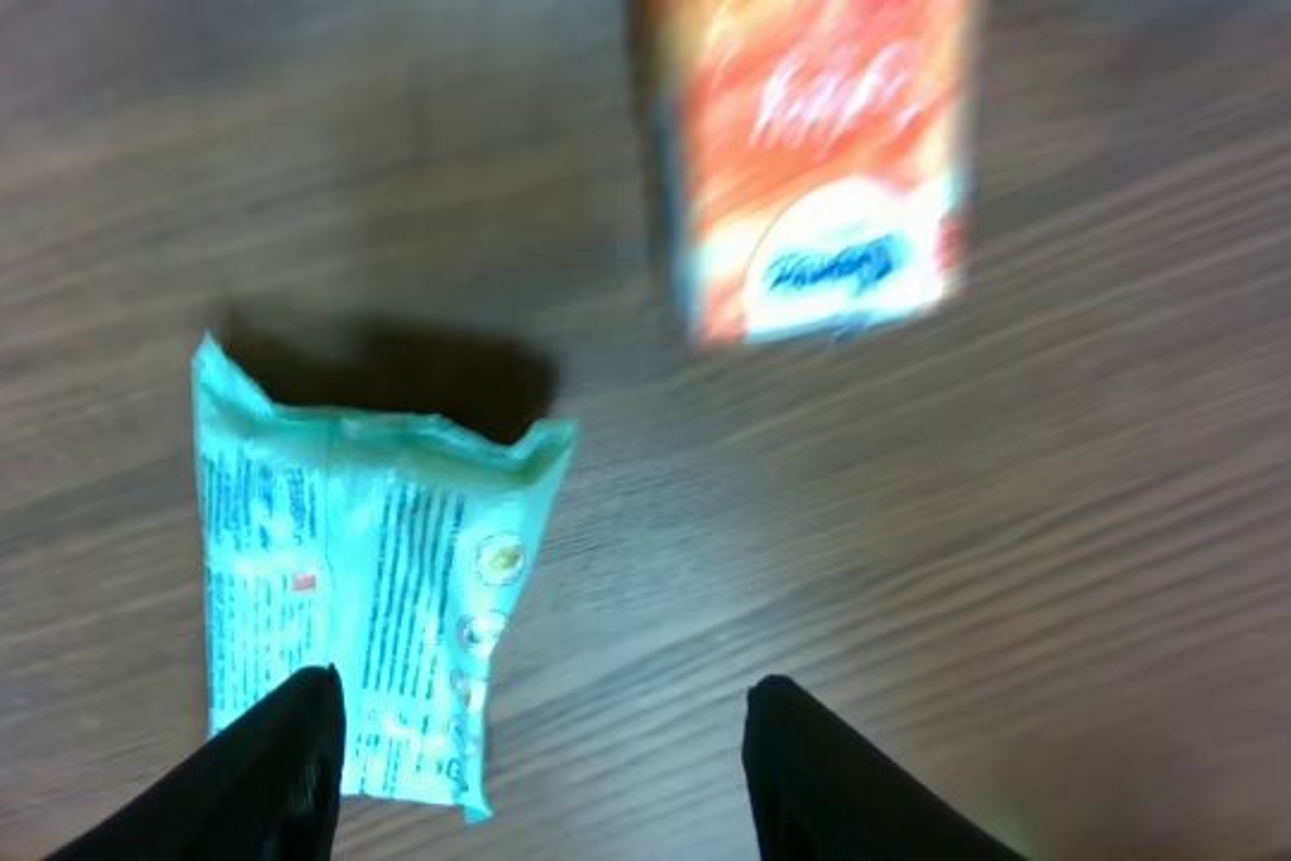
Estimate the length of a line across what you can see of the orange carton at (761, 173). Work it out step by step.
Real size: about 7.2 cm
Edge pixels: (646, 173), (971, 173)
Size in pixels = 971 - 646 = 325 px
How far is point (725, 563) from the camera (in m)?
0.205
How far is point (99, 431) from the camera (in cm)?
17.5
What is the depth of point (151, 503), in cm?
18.4
